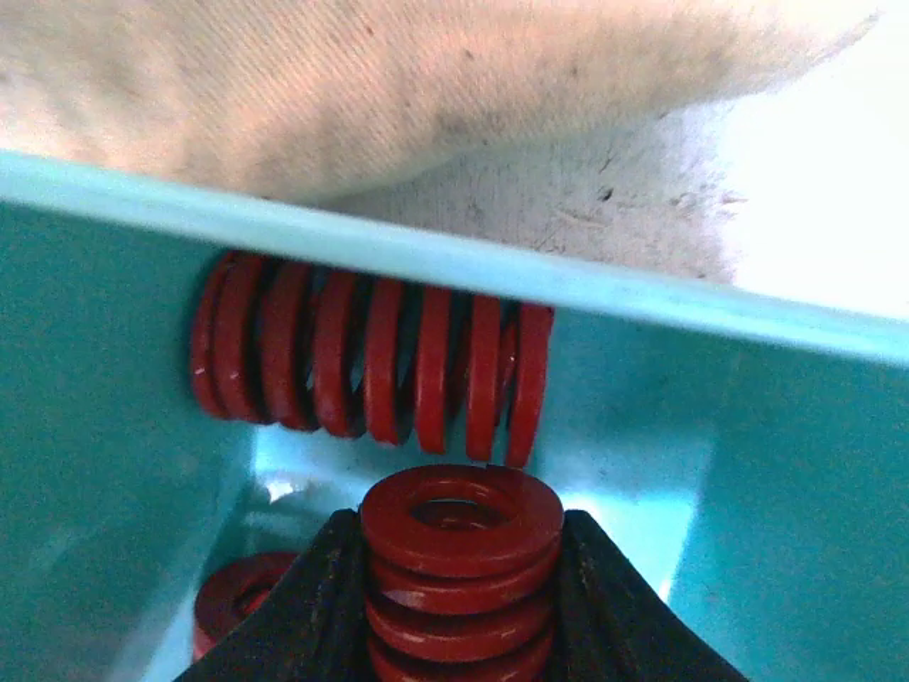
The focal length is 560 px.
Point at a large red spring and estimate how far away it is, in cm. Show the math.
Position in the image: (304, 347)
Endpoints: (194, 329), (544, 387)
Size in pixels = √((544 - 194)² + (387 - 329)²) = 355 px
True size ≈ 5.1 cm
Depth = focal length · true size / size in pixels = 560 · 5.1 / 355 = 8.0 cm
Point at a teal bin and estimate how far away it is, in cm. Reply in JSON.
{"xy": [727, 429], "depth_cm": 10.5}
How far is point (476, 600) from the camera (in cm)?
7.3
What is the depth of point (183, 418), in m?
0.086
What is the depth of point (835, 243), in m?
0.102
